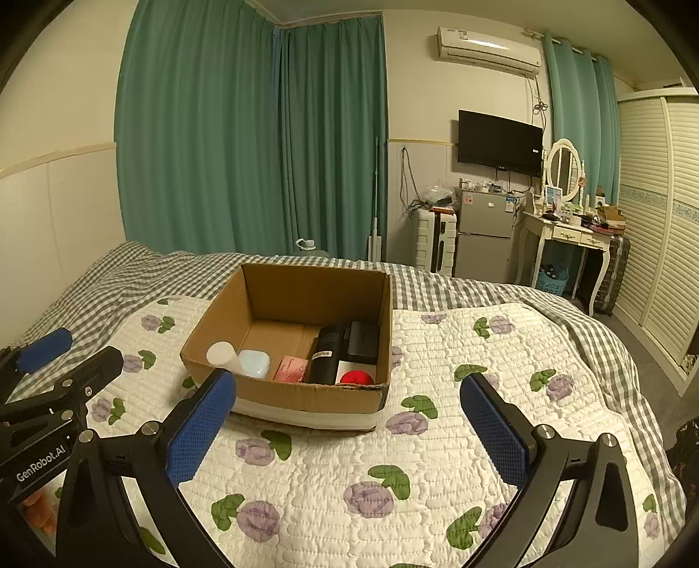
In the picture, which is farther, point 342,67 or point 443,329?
point 342,67

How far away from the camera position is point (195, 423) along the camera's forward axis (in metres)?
0.07

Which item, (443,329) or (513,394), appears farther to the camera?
(443,329)

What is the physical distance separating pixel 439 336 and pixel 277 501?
0.32 meters

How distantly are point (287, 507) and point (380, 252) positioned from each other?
7.212ft

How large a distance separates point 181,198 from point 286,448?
4.419ft

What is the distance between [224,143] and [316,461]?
1734mm

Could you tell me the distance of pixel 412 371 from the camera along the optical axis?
356 millimetres

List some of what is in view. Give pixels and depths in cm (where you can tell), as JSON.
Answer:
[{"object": "pale blue rounded case", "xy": [254, 364], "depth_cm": 33.6}, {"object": "white bottle", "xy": [222, 355], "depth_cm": 25.1}, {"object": "grey-and-white checked blanket", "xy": [481, 289], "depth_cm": 53.0}, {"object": "red ball", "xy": [357, 378]}, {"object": "black cylinder", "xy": [326, 352], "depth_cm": 34.5}, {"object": "bedspread", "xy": [437, 437], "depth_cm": 26.1}]

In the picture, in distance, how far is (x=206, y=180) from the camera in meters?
1.26

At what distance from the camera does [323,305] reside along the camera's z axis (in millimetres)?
408

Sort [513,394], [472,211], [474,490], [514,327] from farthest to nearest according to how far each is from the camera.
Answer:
[472,211] > [514,327] > [513,394] > [474,490]

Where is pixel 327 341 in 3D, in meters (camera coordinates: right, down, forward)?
(-0.030, 0.065, 0.363)

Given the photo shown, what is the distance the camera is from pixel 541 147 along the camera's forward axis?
148.5 centimetres

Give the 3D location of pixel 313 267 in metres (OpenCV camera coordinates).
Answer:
(-0.050, -0.037, 0.370)

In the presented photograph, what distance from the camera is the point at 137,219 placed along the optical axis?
87.9cm

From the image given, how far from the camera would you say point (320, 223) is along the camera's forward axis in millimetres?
2311

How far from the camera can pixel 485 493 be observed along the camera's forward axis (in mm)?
185
